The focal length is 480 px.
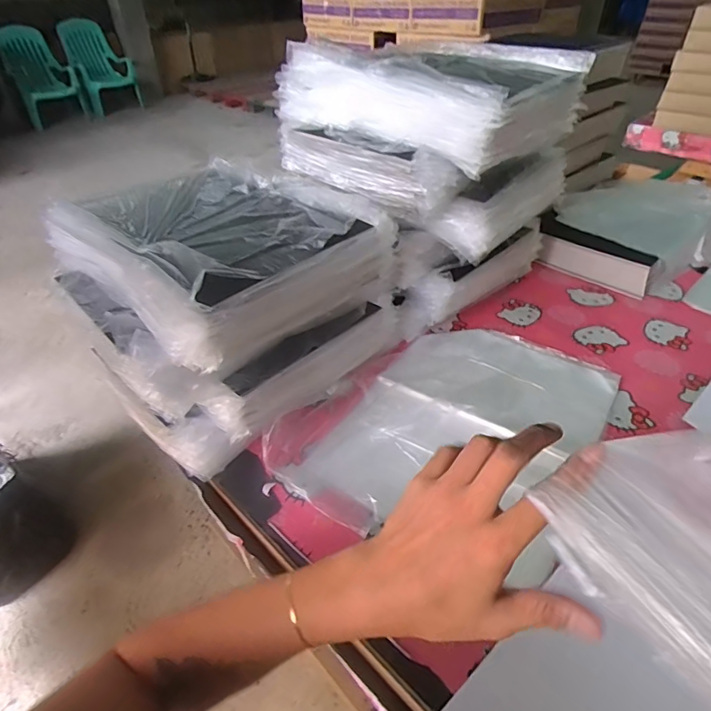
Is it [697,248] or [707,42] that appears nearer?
[697,248]

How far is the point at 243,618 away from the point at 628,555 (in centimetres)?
24.7

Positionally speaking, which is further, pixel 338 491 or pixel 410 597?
pixel 338 491

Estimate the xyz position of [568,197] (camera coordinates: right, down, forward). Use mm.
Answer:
(515, -380, 1161)

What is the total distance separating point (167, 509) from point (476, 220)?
1.406 m

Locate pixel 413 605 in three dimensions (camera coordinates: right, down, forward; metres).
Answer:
(0.034, 0.149, 0.287)

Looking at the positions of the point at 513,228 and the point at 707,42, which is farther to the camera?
the point at 707,42

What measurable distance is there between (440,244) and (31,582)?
5.077ft

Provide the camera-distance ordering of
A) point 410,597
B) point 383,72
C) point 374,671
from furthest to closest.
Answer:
point 383,72, point 374,671, point 410,597

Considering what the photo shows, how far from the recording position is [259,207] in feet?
2.160

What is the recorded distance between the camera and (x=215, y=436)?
601mm

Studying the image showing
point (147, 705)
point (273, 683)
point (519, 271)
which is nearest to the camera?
point (147, 705)

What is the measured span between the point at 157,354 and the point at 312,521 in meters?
0.263

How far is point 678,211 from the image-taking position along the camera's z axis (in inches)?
42.70

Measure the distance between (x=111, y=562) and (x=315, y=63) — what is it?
149.4 cm

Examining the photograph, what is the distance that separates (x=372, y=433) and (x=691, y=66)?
2058 mm

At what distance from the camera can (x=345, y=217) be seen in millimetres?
613

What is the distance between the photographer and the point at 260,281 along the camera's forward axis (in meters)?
0.512

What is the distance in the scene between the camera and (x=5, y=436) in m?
2.152

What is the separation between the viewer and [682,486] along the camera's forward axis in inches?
10.03

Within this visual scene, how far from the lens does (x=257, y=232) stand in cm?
60.0

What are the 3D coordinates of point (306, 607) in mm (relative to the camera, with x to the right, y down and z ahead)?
(-32, 165, 316)

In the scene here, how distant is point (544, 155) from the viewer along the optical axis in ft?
2.702
